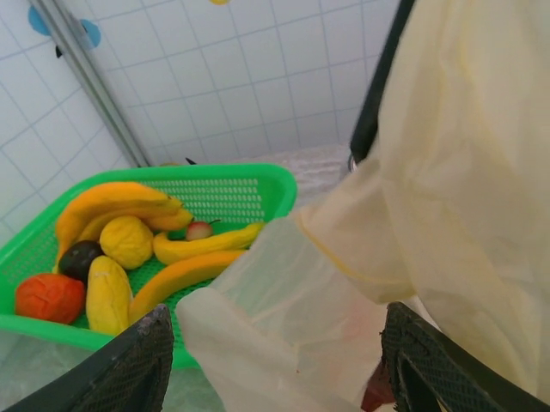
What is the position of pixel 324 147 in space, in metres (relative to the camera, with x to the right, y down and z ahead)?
(0.092, -0.110, 0.615)

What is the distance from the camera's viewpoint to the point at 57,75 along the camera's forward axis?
58.6 centimetres

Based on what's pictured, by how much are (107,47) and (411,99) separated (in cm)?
70.3

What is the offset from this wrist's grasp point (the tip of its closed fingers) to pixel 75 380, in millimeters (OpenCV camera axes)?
(-36, -3, -37)

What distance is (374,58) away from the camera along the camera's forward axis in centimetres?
58.8

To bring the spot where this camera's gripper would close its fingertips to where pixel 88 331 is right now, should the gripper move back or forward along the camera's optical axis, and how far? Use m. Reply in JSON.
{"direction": "forward", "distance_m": 0.205}

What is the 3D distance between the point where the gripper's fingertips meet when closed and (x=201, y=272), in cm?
33.6

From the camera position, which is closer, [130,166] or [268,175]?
[268,175]

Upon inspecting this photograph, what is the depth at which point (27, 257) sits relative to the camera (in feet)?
1.470

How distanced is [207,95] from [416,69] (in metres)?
0.649

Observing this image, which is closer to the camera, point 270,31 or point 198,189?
point 198,189

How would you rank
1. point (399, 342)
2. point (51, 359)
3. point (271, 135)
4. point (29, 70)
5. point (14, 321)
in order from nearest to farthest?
point (399, 342), point (14, 321), point (51, 359), point (29, 70), point (271, 135)

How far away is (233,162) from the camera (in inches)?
26.40

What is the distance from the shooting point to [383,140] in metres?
0.072

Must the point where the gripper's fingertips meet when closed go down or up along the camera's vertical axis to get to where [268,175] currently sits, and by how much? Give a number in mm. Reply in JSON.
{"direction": "up", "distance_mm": 73}

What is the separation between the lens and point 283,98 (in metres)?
0.653

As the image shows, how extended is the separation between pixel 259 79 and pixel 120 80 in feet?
0.908

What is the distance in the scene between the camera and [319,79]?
0.622 metres

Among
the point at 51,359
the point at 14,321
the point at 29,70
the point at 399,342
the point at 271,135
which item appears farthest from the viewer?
the point at 271,135

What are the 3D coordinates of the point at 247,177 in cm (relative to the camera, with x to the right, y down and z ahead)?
(-3.4, -4.0, 44.3)

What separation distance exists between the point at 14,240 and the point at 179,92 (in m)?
0.385

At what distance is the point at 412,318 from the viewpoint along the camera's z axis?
0.265 feet

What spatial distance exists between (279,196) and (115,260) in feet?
0.785

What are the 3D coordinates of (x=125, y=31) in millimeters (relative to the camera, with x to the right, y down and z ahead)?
(-266, -317, 599)

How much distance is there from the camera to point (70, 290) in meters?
0.418

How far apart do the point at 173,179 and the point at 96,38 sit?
0.348m

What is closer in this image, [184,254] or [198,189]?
[184,254]
